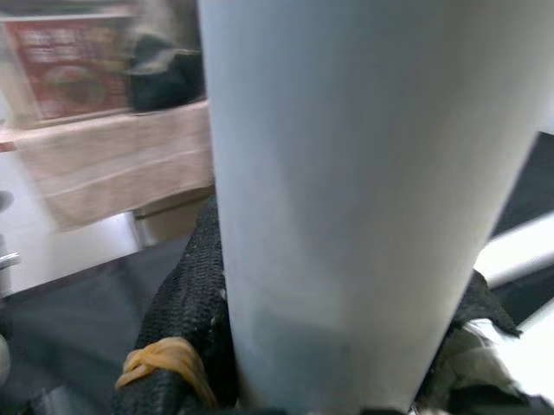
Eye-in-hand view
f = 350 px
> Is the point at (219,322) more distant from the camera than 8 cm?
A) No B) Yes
A)
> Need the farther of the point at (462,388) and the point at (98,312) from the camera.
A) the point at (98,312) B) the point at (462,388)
A)
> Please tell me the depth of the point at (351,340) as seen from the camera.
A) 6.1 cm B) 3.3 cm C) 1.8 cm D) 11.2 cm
A)
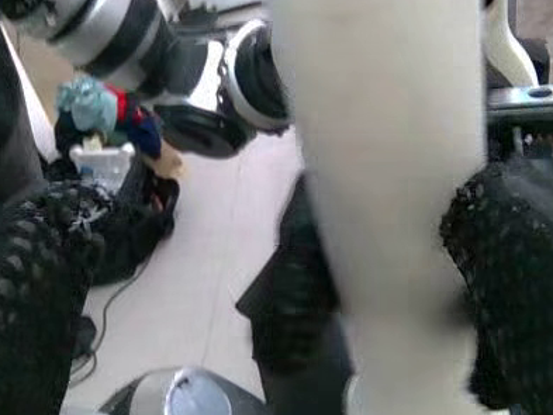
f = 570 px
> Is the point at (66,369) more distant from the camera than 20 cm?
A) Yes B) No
B)
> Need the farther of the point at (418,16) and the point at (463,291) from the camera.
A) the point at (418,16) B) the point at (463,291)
B)
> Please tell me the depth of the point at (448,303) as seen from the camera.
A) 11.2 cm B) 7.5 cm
A)
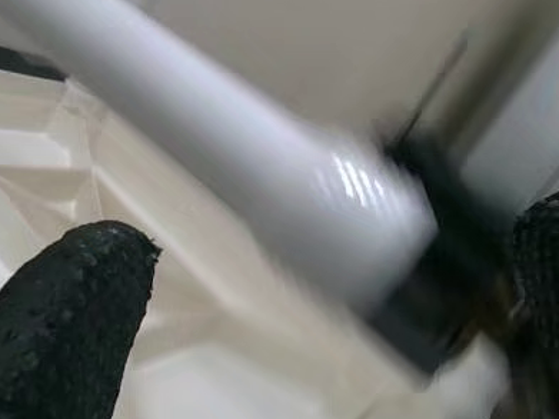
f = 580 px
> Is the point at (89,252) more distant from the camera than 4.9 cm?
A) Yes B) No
A)
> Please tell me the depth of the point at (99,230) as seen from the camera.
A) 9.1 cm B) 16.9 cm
A)
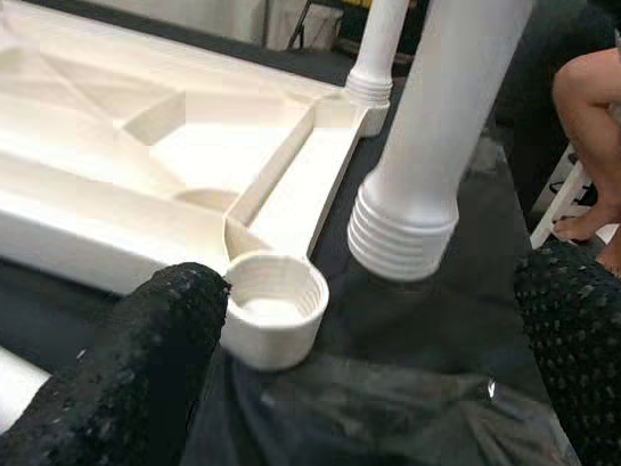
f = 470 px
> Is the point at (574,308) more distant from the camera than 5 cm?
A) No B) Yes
B)
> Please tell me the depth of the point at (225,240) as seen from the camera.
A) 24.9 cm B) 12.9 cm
A)
